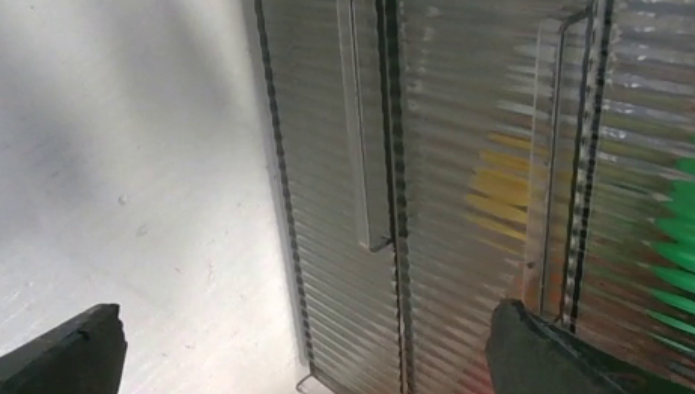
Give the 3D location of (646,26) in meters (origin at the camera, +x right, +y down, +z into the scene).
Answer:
(0.048, -0.027, 0.109)

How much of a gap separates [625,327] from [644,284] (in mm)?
11

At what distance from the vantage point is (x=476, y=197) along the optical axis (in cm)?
15.0

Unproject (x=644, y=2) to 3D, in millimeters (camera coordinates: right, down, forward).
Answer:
(47, -31, 108)

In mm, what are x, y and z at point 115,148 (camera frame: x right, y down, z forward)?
(-65, -14, 179)

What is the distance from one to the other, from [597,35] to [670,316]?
5.3 cm

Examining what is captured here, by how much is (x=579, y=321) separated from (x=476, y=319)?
3.4cm

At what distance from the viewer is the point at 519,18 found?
0.414ft

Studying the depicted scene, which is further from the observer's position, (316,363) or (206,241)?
(316,363)

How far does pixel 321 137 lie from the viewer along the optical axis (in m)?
0.190

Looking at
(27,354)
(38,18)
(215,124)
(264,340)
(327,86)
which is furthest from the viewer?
(264,340)

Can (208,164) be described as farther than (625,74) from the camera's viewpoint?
Yes

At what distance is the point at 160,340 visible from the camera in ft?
0.686

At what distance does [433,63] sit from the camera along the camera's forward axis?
0.145 m

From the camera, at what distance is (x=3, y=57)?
0.153 meters

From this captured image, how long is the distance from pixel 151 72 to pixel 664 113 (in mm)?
129

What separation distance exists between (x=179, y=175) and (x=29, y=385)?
0.108m

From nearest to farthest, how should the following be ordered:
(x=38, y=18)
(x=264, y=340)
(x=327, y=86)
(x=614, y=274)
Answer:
(x=614, y=274) < (x=38, y=18) < (x=327, y=86) < (x=264, y=340)

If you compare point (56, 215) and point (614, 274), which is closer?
point (614, 274)

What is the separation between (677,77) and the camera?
0.108 metres

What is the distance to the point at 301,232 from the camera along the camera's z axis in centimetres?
22.2

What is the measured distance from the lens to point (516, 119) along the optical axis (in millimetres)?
134

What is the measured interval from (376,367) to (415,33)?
11.5 cm
